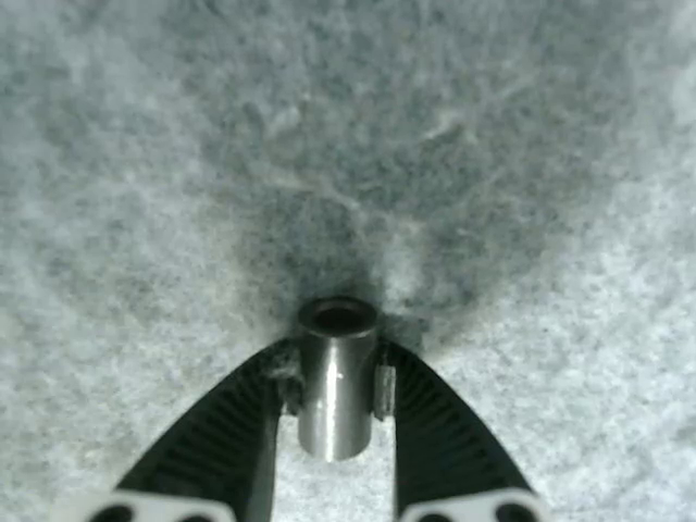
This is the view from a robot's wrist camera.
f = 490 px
Find the depth of the sleeve located at (335,419). Measure in mm. roughly 112 millimetres
What is the distance between the camera and the surface at (179,236) in mm? roughly 130 millimetres
How much deeper does the surface at (41,477) sit in the image than the surface at (632,302) in mm? roughly 39 millimetres
what depth is the surface at (138,154) at
Measure in mm. roughly 120 millimetres
Checking: how far is the surface at (629,143) from my camera right now in mm? roughly 117 millimetres
Checking: how far is the surface at (455,109) from my camera right now in mm? roughly 114 millimetres
